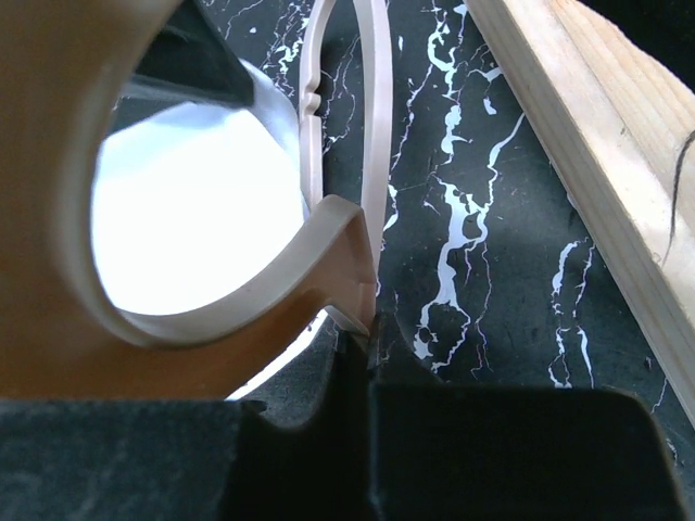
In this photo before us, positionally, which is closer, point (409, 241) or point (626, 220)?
point (626, 220)

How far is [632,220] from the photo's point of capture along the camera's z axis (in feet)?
0.52

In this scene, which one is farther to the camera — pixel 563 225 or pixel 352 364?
pixel 563 225

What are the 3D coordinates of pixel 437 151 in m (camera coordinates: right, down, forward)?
(0.048, -0.058, 0.248)

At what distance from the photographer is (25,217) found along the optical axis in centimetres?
6.1

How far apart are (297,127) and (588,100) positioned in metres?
0.16

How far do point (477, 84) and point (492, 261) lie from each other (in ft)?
0.33

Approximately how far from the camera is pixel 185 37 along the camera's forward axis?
7.72 inches

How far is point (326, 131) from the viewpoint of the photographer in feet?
0.90

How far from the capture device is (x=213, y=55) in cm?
20.8

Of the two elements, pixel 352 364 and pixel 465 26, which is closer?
pixel 352 364

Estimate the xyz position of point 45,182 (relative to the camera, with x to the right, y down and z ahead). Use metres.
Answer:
(-0.038, -0.010, 0.062)

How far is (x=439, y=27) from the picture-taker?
0.879 ft

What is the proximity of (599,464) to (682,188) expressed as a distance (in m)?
0.22

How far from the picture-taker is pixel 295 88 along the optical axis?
0.946 feet

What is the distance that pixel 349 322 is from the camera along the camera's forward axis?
125mm
